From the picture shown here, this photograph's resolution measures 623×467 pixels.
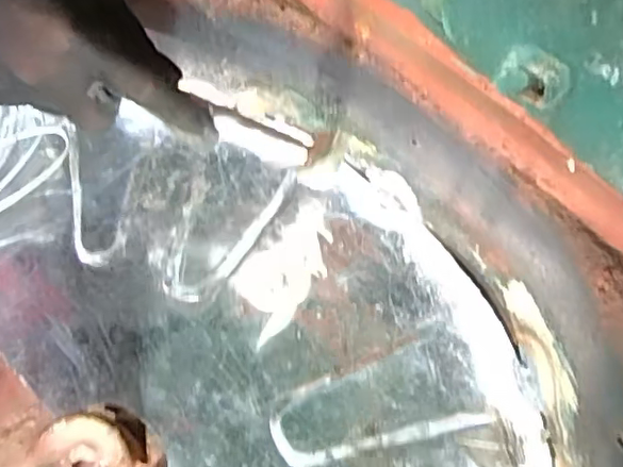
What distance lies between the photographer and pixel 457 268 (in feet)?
1.363

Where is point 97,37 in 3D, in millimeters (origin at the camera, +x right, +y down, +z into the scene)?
(-106, -95, 297)

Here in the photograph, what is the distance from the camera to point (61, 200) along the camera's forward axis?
0.430 m

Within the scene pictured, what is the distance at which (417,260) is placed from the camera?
1.393ft

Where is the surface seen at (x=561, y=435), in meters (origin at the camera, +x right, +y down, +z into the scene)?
(0.140, 0.116, 0.351)

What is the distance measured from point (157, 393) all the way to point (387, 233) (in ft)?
0.627

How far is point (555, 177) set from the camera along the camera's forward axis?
0.314 m

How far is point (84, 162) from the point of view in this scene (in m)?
0.445

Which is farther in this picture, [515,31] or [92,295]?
[92,295]

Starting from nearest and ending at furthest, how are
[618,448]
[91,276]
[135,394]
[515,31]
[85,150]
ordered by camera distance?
[515,31]
[618,448]
[135,394]
[91,276]
[85,150]

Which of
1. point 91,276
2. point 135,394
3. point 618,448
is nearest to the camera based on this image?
point 618,448

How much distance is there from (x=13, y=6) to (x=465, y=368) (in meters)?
0.325

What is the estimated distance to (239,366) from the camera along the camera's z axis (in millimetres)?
383

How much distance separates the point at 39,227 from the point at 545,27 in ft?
1.106

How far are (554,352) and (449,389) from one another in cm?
7.0

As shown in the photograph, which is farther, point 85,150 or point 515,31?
point 85,150

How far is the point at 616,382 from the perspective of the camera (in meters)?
0.306

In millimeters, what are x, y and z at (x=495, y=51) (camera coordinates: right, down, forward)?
(74, -73, 263)

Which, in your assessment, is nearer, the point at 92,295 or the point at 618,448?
the point at 618,448

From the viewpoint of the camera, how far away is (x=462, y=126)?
34.2 cm

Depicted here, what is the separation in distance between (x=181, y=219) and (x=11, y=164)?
0.123 metres

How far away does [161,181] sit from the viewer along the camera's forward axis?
44.3cm

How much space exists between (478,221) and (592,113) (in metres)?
0.141
